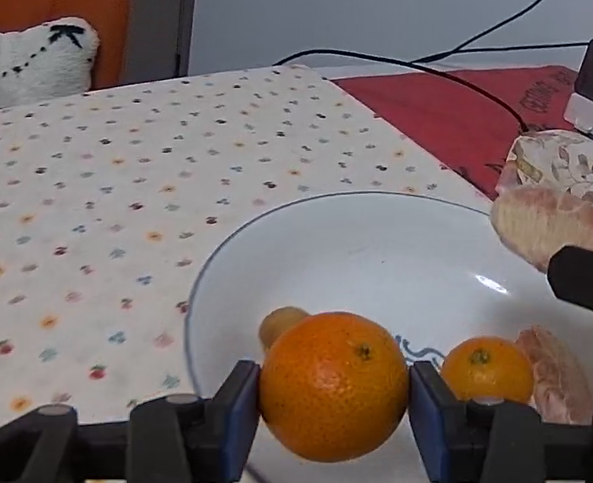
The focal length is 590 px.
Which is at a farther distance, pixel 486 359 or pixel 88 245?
pixel 88 245

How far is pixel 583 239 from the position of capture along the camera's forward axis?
0.628 ft

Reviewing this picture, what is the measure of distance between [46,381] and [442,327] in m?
0.187

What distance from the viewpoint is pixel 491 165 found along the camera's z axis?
1.484ft

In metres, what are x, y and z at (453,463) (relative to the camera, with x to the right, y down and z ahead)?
(0.029, 0.042, 0.102)

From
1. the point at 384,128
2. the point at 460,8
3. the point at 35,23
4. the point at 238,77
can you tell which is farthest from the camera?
the point at 460,8

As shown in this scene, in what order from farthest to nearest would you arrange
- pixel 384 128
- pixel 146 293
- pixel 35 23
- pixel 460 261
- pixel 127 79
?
pixel 127 79 > pixel 35 23 > pixel 384 128 > pixel 460 261 > pixel 146 293

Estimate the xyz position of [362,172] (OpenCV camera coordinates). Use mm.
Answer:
(46, -48, 407)

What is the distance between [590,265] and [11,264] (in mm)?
269

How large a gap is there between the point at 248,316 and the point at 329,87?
0.328 metres

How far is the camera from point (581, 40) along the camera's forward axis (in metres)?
0.776

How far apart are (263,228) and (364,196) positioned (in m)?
0.062

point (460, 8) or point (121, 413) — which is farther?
point (460, 8)

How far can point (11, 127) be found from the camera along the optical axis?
396mm

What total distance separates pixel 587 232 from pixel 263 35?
1.386 metres

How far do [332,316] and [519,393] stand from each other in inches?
4.42

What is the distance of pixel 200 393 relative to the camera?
0.626ft

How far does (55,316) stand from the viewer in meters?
0.261

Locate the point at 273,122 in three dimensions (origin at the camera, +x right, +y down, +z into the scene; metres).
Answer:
(-0.019, -0.092, 0.451)

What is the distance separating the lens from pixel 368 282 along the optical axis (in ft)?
0.958

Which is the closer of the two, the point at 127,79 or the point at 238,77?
the point at 238,77

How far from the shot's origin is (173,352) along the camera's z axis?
25.5cm

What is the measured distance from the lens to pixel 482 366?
22.1 centimetres
